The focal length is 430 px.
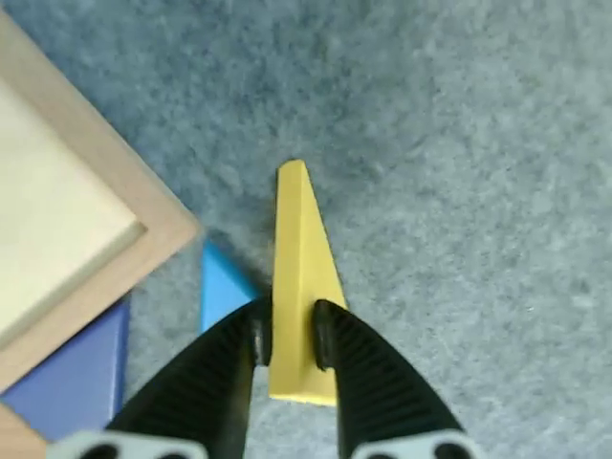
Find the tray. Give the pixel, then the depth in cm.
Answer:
[97, 147], 11.7 cm

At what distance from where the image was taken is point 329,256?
0.463ft

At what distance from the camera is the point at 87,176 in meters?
0.124

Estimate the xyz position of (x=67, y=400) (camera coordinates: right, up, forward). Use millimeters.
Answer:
(-79, -54, 136)

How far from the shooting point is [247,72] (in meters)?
0.126

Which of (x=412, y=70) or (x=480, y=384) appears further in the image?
(x=480, y=384)

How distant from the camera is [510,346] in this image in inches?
6.43

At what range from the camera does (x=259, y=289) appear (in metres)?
0.144

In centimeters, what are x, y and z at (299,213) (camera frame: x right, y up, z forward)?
(-0.5, 0.5, 12.5)

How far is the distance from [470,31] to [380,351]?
3.89 inches

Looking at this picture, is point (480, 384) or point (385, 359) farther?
point (480, 384)

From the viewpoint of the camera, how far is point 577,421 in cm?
17.8

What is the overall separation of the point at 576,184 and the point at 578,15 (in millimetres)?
54

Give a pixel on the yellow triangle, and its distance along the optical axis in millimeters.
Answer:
[298, 252], 121 millimeters

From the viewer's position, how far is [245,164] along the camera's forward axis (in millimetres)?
132

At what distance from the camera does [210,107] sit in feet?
0.416

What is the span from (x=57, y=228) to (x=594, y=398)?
20.7cm

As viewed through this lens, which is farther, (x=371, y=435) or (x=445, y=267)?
(x=445, y=267)

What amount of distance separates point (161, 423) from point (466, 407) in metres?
0.129
